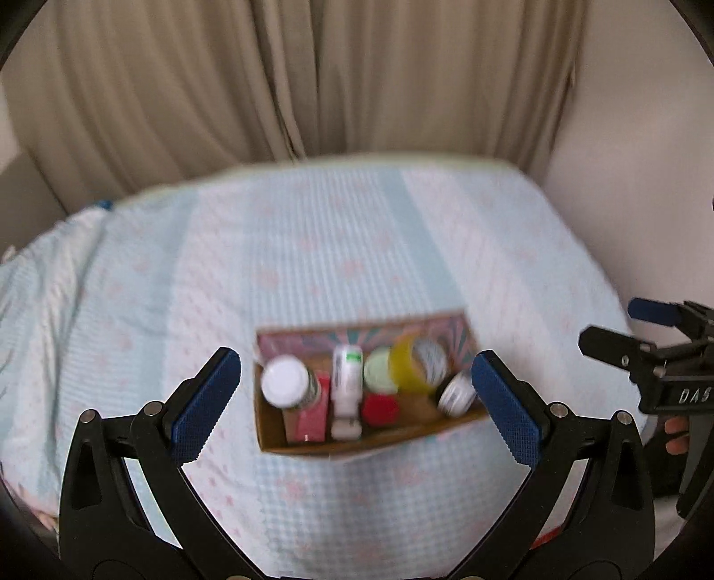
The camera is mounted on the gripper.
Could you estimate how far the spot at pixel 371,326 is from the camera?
Close to 35.4 centimeters.

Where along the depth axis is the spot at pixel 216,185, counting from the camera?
70.5 centimeters from the camera.

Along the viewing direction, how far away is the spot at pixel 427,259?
Around 53.4 centimeters.

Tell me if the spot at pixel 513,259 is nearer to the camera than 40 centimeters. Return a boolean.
False

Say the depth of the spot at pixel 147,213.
It's roughly 63.3 centimeters from the lens.

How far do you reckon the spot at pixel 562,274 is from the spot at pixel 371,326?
Roughly 50.5 centimeters in a straight line.

